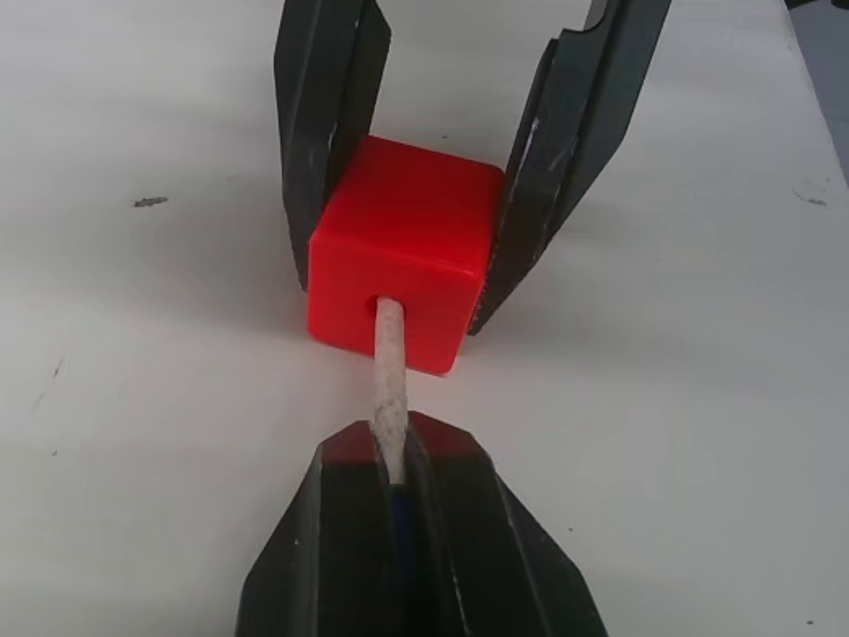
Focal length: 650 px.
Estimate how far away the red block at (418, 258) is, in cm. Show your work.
Physical size ≈ 2.8 cm
Endpoints: (315, 231), (485, 276)
Size in pixels = sqrt((485 - 315)^2 + (276 - 231)^2) = 176 px
Distance from the camera = focal length * physical size / size in pixels = 650 * 2.8 / 176 = 10.3 cm
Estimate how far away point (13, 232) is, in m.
0.136
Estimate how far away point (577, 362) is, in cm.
12.3
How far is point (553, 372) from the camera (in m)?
0.121
